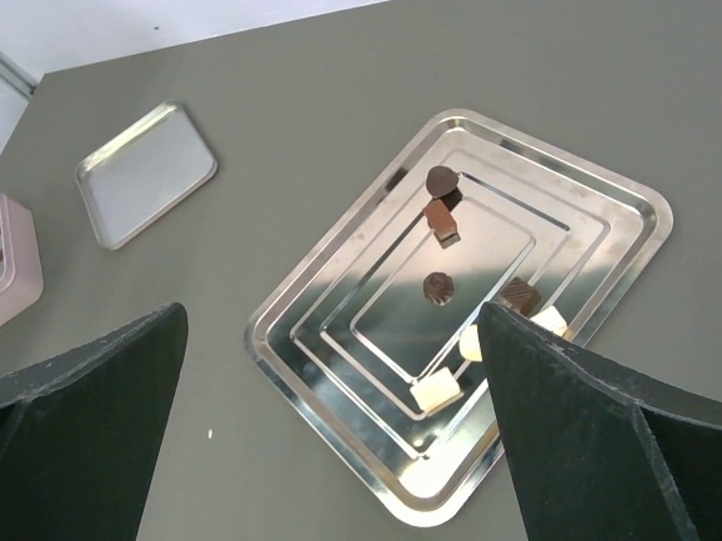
If I widen the canvas only on the side opposite where the dark swirl lies relative to the gripper, do I extend the right or left edge?
left
If the gripper was sweeping rightward in the camera view to line up with the dark swirl and stopped now, which describes its error, overshot or stopped short?
stopped short
